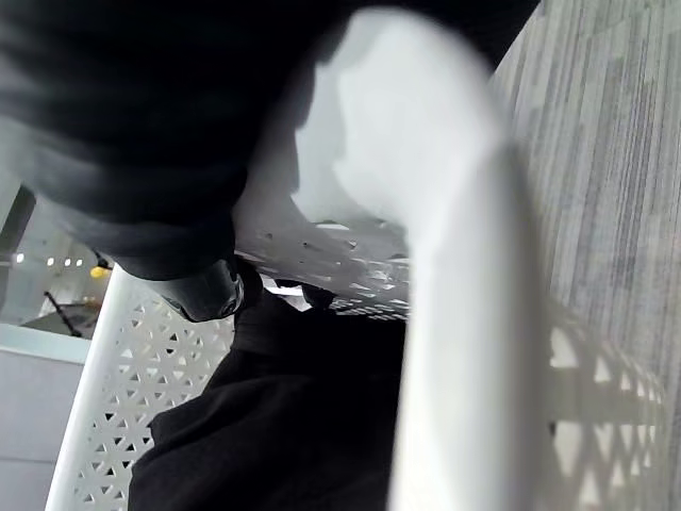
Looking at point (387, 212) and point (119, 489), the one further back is point (119, 489).
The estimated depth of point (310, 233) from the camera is 3.1 inches.
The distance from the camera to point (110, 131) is 1.6 inches.
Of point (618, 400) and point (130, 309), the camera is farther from point (130, 309).
